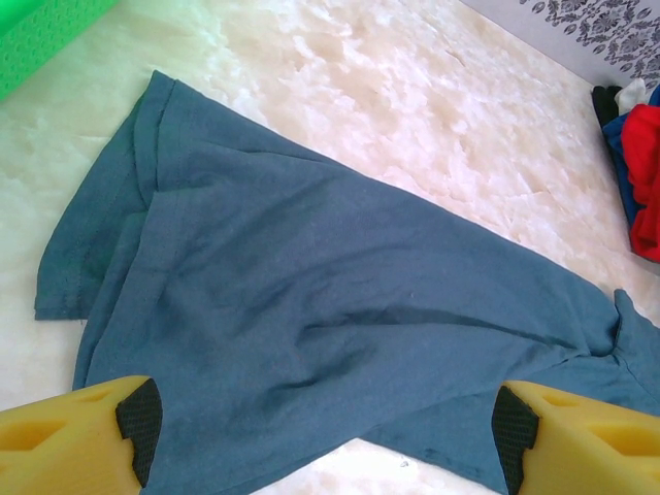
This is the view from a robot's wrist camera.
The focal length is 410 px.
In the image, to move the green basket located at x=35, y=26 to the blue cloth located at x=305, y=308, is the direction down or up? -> down
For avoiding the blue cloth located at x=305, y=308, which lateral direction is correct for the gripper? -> right
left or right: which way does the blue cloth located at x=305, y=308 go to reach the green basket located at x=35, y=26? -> left
